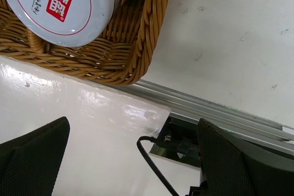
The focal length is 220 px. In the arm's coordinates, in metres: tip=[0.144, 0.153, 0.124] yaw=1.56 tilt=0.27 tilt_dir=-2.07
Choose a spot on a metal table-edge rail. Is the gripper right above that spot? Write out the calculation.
Metal table-edge rail: at (229, 114)
Where the gripper would land: (162, 40)
Error right in the image ≈ 0.097 m
Error up in the image ≈ -0.096 m
Image right, in the arm's axes = (cos(yaw), sin(yaw)) = (cos(1.56), sin(1.56)) = (0.011, 1.000)
Image up, in the arm's axes = (-sin(yaw), cos(yaw)) = (-1.000, 0.011)
Move = error right * image right + error up * image up = 0.097 * (0.011, 1.000) + (-0.096) * (-1.000, 0.011) = (0.097, 0.096) m
Goal = tip + move = (0.144, 0.153) + (0.097, 0.096) = (0.241, 0.249) m
Length of the move = sqrt(0.097^2 + 0.096^2) = 0.136 m
Lined up (within 0.02 m)? 0.136 >= 0.02, so no
